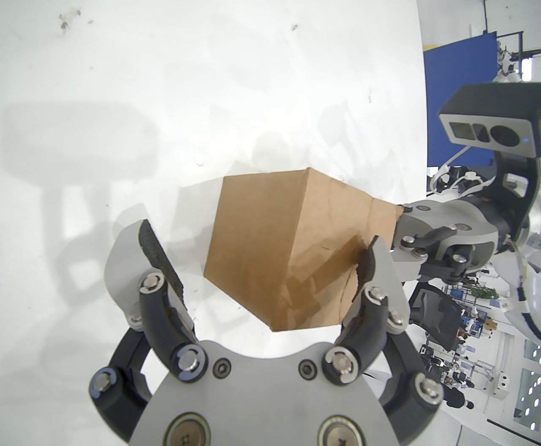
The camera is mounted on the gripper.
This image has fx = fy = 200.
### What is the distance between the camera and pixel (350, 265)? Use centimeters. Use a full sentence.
Pixel (350, 265) is at a depth of 11.4 cm.

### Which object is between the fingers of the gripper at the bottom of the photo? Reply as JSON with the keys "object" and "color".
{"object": "cardboard box", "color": "brown"}

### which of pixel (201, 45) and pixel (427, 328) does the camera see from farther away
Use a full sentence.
Measured from the camera, the farther of pixel (201, 45) and pixel (427, 328) is pixel (427, 328).

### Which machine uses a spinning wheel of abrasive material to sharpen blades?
A bench grinder

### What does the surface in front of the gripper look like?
It is a plain white surface with a few small marks and soft shadows on it.

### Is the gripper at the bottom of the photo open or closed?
It is open.

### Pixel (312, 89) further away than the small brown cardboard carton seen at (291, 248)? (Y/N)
Y

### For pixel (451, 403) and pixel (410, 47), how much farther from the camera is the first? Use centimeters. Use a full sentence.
Relative to pixel (410, 47), pixel (451, 403) is further back by 361.2 cm.

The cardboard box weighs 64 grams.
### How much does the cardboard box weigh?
The cardboard box weighs 64 grams.

